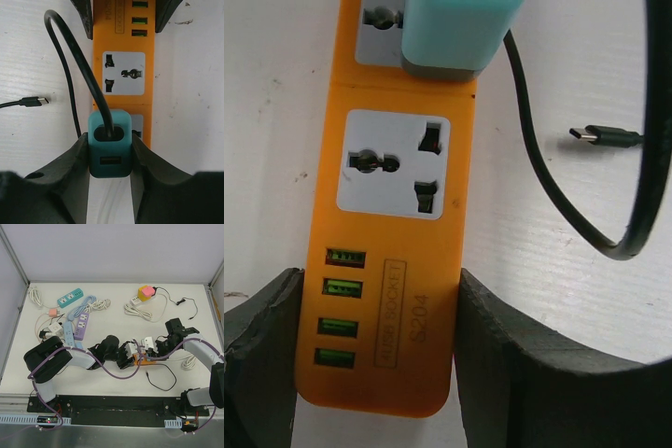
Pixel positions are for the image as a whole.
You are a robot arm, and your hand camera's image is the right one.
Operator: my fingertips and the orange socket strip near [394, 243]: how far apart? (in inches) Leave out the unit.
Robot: 1.0
